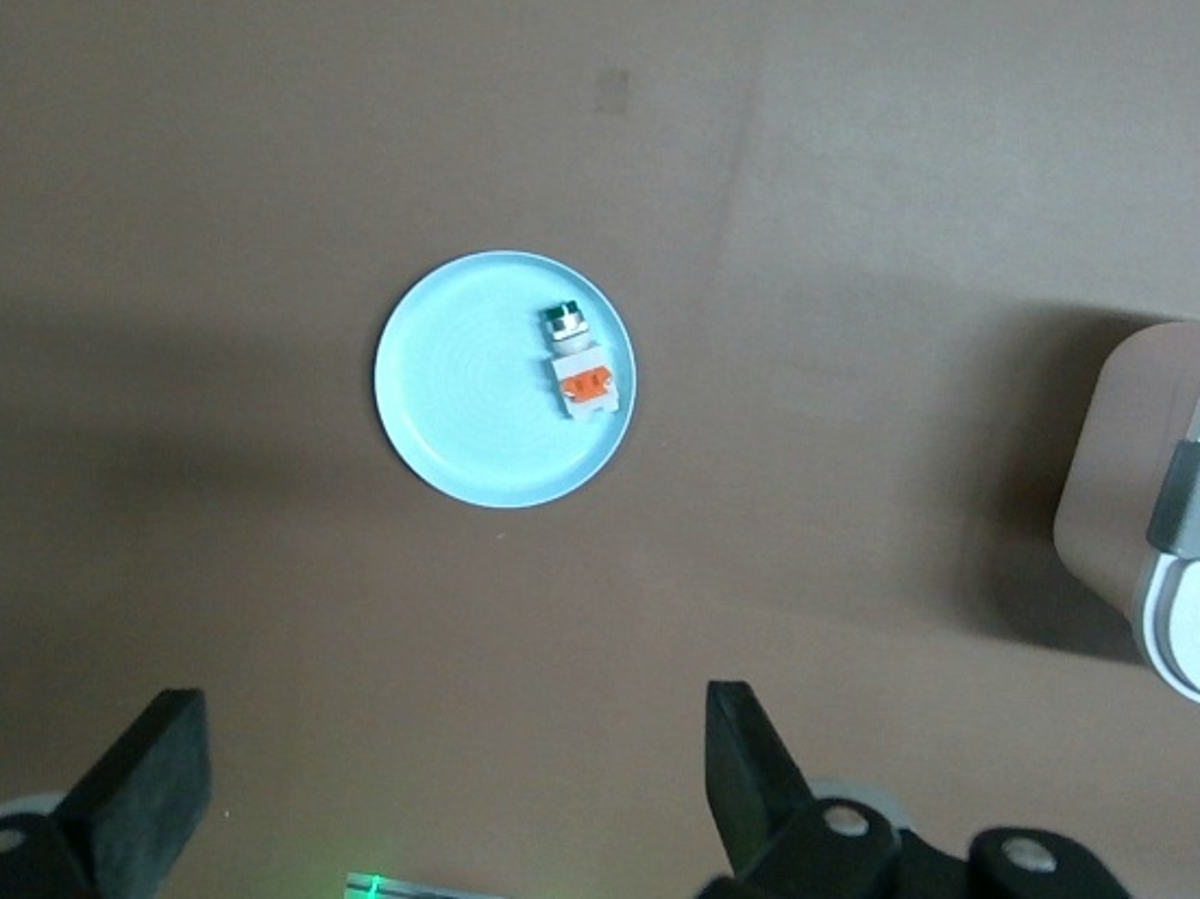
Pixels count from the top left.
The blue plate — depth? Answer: 612 millimeters
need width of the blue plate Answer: 184 millimeters
